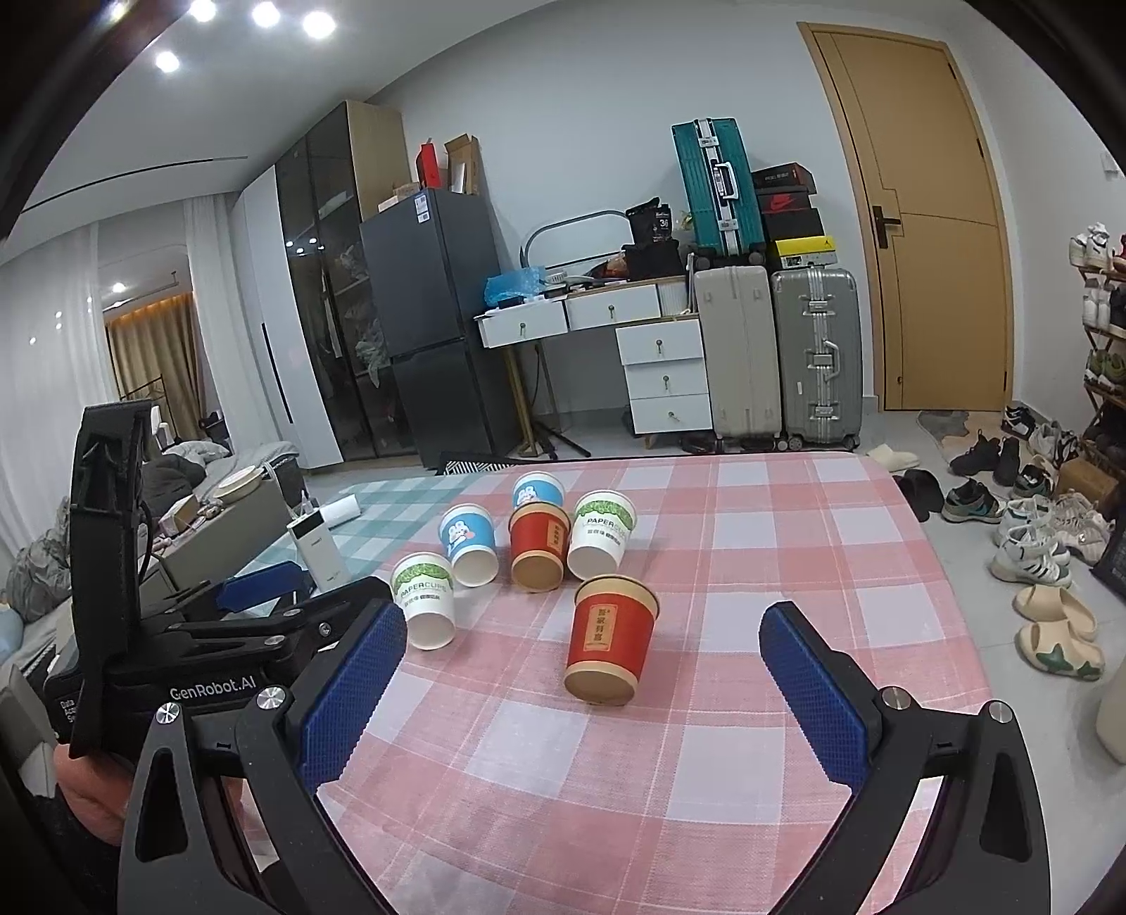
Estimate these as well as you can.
Drawing a vertical divider line midway between the red cup at (616, 608) and the green-print white cup at (424, 576), which side of it is the green-print white cup at (424, 576) on, left or right? Return JSON.
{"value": "left"}

To push the green-print white cup at (424, 576) away from the red cup at (616, 608), which side of the green-print white cup at (424, 576) does my hand go on, left or right, from the camera's view? Return JSON.
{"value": "right"}

If the camera pans right, does the silver suitcase at (815, 300) leave the frame later or earlier than whatever is at the centre right now? Return JSON.
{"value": "later"}

